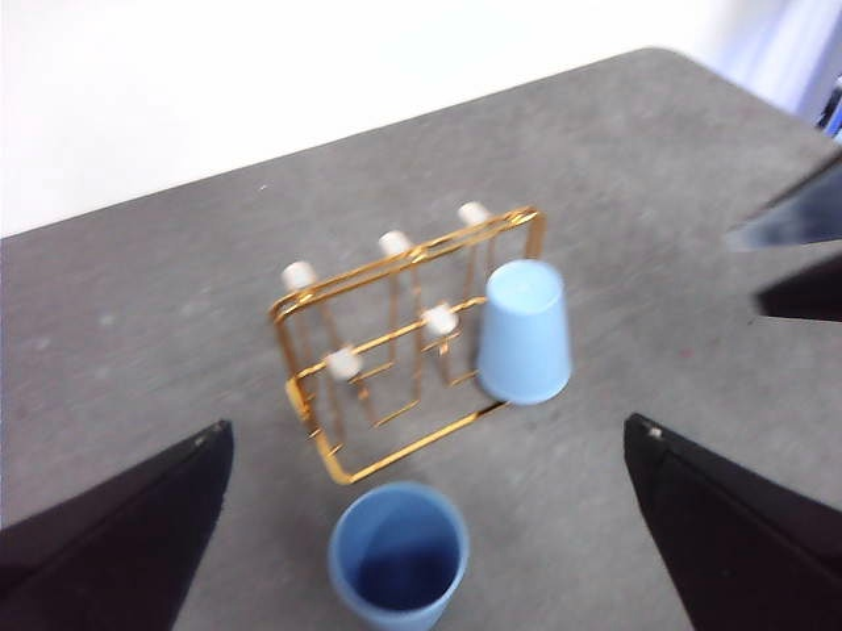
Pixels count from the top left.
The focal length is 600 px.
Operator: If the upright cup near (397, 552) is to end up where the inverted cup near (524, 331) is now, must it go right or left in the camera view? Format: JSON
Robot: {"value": "right"}
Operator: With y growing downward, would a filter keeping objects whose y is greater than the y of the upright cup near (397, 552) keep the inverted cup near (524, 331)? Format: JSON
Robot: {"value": "no"}
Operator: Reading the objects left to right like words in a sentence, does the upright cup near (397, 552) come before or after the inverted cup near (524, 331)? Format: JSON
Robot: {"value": "before"}
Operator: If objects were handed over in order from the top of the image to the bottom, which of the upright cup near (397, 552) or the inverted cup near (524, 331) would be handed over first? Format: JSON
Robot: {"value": "the inverted cup"}
